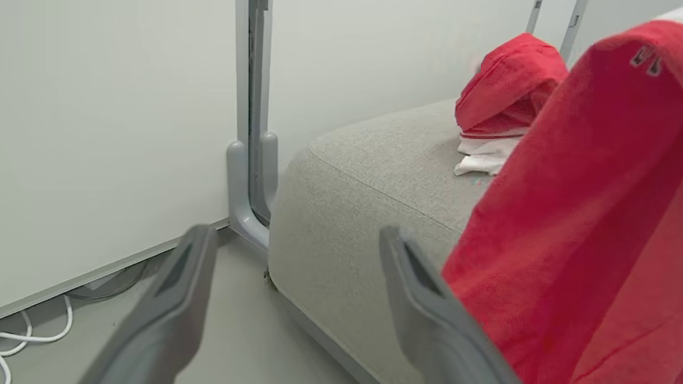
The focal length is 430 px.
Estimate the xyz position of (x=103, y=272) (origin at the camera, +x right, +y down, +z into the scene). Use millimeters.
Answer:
(-400, 136, 689)

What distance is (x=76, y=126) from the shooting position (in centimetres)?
57.3

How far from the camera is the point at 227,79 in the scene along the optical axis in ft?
2.384

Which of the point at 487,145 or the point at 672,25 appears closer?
the point at 672,25

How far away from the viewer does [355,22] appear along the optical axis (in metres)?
0.887

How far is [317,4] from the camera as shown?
0.800 metres

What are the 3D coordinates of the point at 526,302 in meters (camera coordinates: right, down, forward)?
(0.087, 0.052, 0.204)

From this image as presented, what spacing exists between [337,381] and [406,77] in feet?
2.471

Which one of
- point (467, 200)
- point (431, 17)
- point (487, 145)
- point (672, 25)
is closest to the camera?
point (672, 25)

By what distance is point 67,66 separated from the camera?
1.760ft

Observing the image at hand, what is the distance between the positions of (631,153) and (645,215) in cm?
2.8

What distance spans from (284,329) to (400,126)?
1.270ft

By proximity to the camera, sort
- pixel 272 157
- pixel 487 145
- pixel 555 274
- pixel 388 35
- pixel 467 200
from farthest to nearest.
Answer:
1. pixel 388 35
2. pixel 272 157
3. pixel 487 145
4. pixel 467 200
5. pixel 555 274

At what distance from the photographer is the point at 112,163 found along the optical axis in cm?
63.3

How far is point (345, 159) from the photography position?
532mm

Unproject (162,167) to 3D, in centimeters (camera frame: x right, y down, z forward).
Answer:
(-29.7, -4.1, 69.7)

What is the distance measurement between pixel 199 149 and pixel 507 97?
51.0 centimetres

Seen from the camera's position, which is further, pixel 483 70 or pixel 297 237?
pixel 297 237

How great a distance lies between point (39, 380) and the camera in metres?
0.573

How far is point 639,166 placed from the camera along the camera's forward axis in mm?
178

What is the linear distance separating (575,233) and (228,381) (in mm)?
564

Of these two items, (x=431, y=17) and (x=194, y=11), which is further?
(x=431, y=17)

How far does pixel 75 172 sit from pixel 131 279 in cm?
25.7
